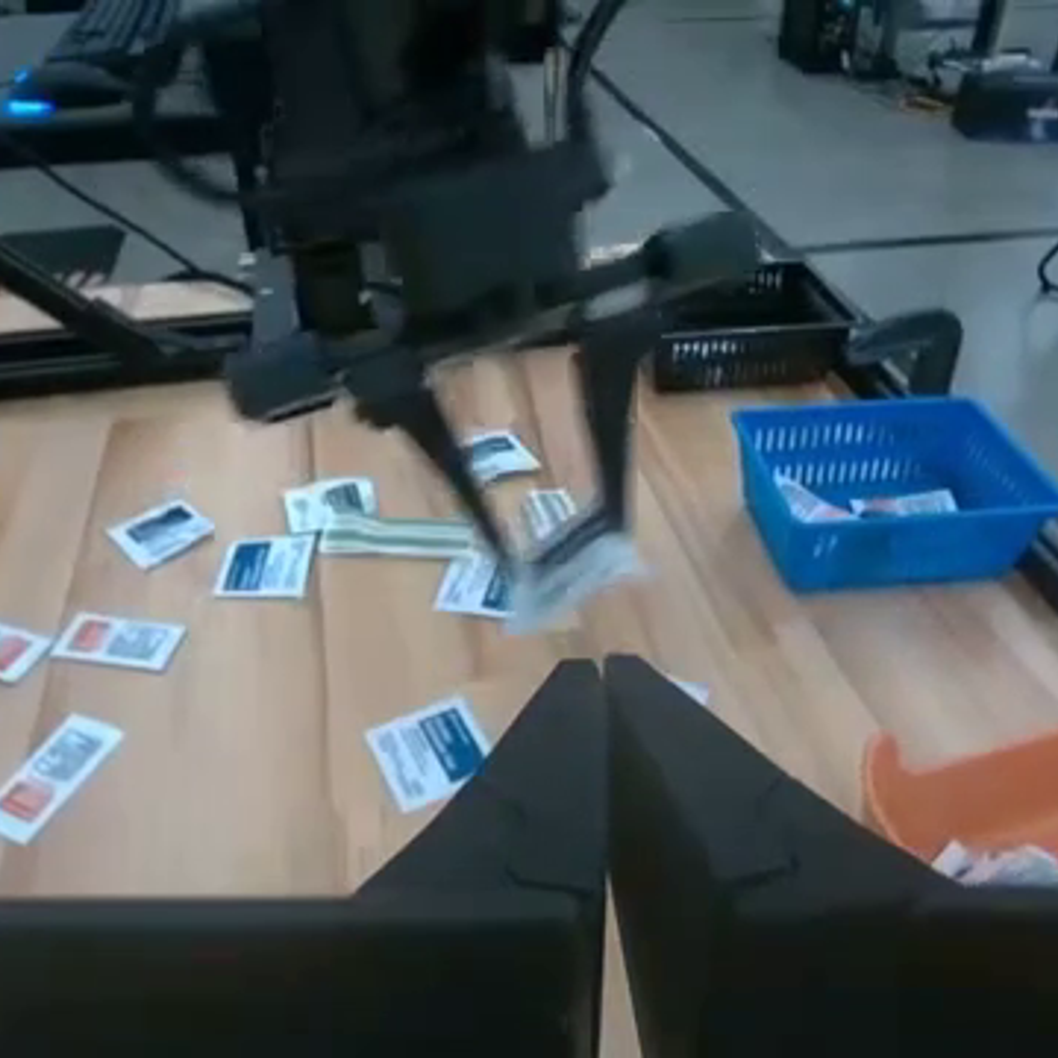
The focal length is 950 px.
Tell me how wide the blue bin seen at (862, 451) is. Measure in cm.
15.8 centimetres
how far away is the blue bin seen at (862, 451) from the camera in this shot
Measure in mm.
579 millimetres
